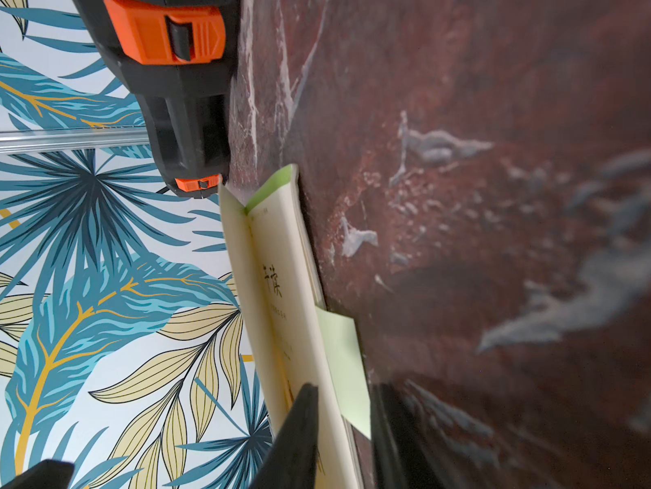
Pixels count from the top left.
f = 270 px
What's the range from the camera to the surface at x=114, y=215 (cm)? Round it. 69 cm
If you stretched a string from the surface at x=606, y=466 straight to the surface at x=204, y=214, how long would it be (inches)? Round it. 32 in
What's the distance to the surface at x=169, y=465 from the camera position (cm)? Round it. 65 cm
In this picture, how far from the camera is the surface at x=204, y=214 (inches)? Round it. 30 in
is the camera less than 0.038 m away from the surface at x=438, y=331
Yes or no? no
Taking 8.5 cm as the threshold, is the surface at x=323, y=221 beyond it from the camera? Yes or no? yes
